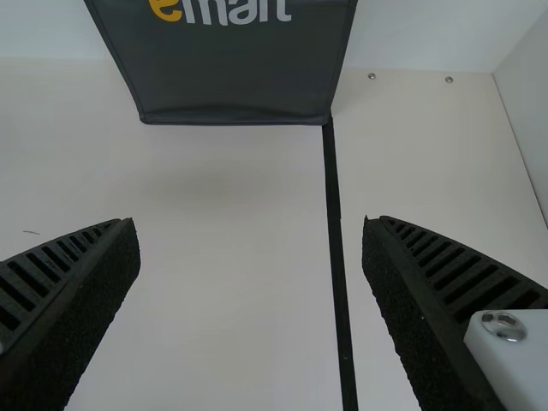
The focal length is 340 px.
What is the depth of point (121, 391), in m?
0.37
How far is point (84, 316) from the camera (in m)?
0.08
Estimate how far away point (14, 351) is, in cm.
6.2
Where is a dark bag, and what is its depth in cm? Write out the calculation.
Position in the image: (200, 62)
Edge pixels: (116, 62), (342, 62)
Span in pixels = 342 - 116 = 226 px
True span ≈ 28.8 cm
Depth = focal length · true span / span in pixels = 340 · 28.8 / 226 = 43.3 cm
